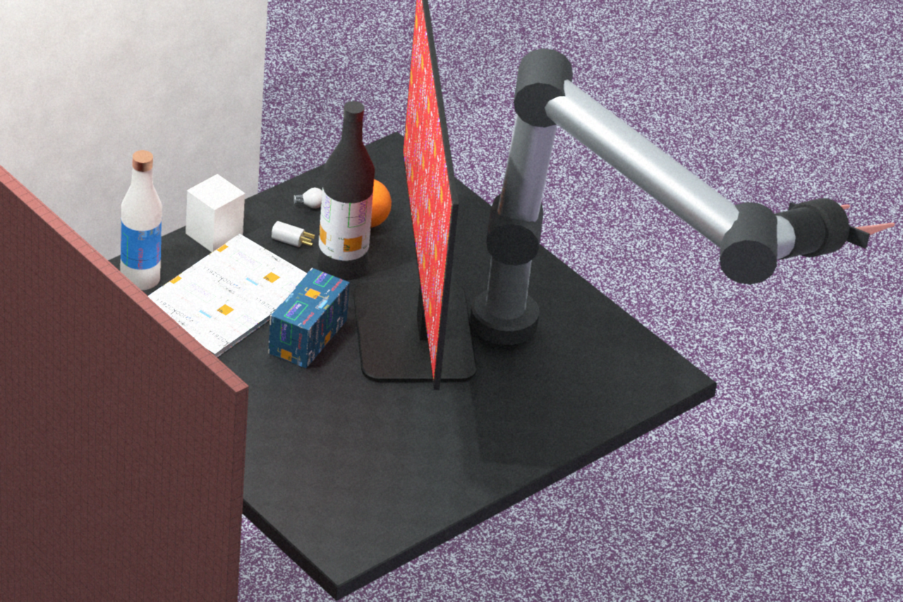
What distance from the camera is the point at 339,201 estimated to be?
475.2 centimetres

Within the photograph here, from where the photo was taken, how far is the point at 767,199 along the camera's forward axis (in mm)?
6505

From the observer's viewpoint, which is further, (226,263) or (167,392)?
(226,263)

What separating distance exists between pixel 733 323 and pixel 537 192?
1.654 metres

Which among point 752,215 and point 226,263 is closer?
point 752,215

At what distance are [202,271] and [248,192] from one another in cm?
75.9

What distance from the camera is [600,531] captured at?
5.722 m

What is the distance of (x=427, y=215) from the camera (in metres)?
4.549

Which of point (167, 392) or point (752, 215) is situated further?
point (752, 215)

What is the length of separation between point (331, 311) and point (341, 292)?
35mm

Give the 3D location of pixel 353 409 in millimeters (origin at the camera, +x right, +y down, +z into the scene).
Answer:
(-142, 158, 4627)

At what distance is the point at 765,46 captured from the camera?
691.8 centimetres

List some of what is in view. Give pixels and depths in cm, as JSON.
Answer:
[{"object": "bulb", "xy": [310, 198], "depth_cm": 495.6}, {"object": "box", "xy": [308, 318], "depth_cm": 465.9}]

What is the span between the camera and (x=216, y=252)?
485.7cm

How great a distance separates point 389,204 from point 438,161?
512mm

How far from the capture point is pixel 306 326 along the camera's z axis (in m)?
4.645

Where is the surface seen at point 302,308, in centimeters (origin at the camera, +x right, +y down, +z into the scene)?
(-21.9, 1.1, 467.4)

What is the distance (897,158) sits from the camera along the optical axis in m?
6.646
